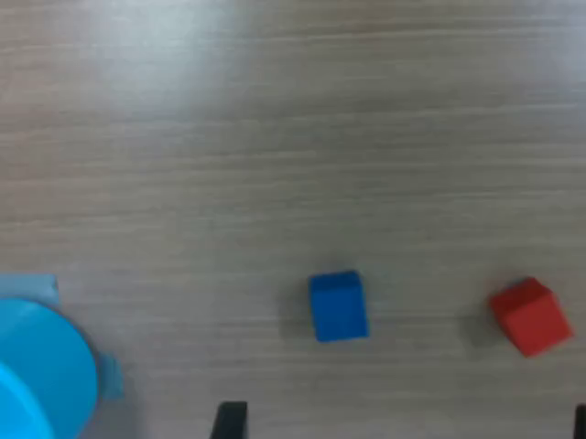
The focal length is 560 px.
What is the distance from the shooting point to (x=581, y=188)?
27.9cm

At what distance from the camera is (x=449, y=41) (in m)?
0.267

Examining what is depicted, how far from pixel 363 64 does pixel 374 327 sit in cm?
13.3

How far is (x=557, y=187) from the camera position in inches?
10.98

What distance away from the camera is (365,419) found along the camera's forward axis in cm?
30.1

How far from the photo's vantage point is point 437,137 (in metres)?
0.275

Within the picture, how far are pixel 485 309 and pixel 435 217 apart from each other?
56 millimetres

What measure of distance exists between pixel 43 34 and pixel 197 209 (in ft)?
0.359

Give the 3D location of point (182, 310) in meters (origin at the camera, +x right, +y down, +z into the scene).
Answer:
(-0.057, 0.046, 0.291)

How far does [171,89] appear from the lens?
272 mm

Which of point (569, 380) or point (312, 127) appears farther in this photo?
point (569, 380)

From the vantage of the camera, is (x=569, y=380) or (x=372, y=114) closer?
(x=372, y=114)

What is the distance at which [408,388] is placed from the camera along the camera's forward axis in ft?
0.977

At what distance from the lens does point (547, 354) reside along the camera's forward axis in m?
0.294

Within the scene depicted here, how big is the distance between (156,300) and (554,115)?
21.8 centimetres

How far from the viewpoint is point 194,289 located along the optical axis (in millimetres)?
289

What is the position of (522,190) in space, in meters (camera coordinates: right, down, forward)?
(0.114, -0.015, 0.279)

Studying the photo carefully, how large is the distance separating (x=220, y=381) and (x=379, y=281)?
0.327 feet

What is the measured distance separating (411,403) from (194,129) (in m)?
0.182

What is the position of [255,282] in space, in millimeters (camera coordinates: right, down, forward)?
(-19, 32, 288)
